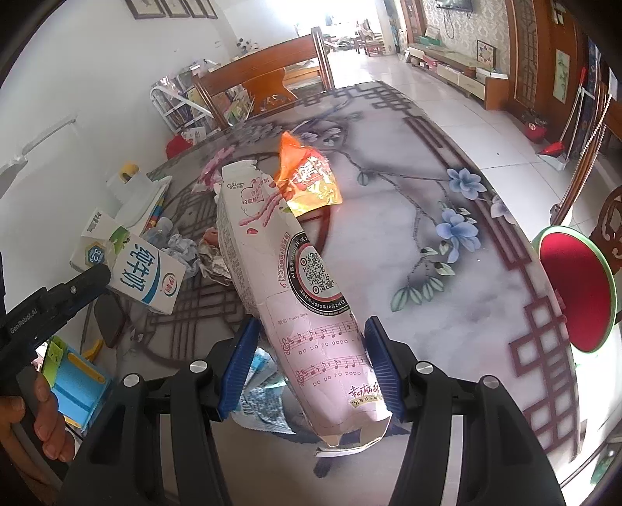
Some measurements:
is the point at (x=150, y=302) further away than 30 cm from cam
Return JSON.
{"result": false}
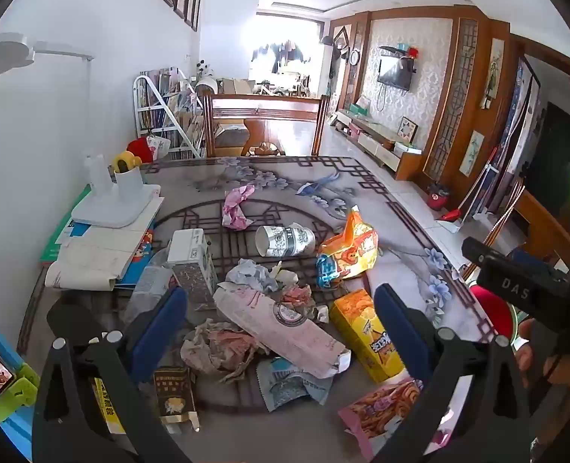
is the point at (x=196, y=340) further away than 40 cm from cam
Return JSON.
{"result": false}
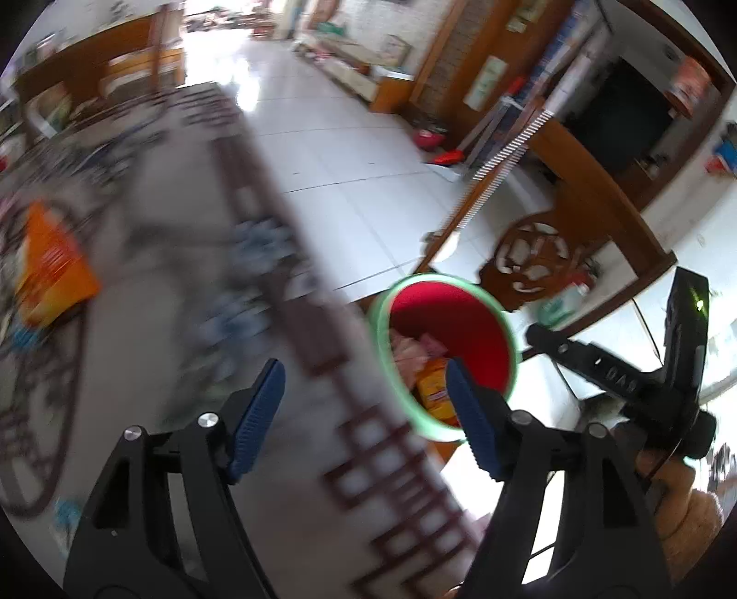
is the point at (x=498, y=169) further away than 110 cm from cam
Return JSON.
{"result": false}
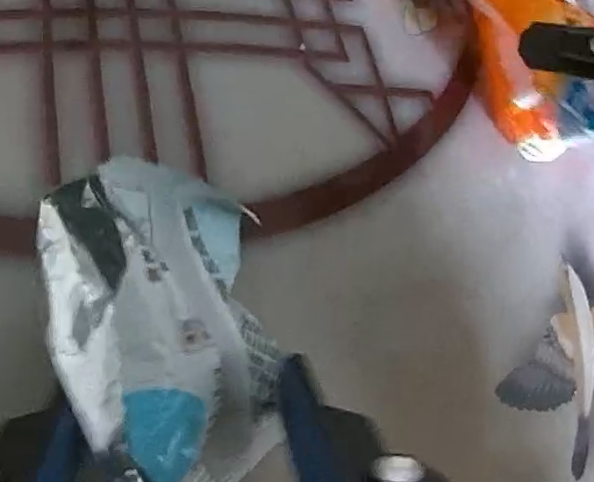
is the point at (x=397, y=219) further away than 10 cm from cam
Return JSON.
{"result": true}
